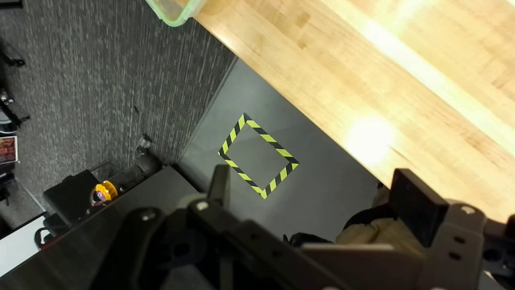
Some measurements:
Which one is more in the foreground, the wooden table @ 322,60 or the yellow-black taped square @ 275,143? Format: JSON
Answer:
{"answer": "wooden table"}
how wide the yellow-black taped square @ 275,143 is? (Unit: m) Format: JSON
Answer:
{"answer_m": 0.51}
Measure how far the yellow-black taped square @ 275,143 and the wooden table @ 322,60 are from each other. (Unit: m) Format: JSON
Answer:
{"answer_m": 1.41}
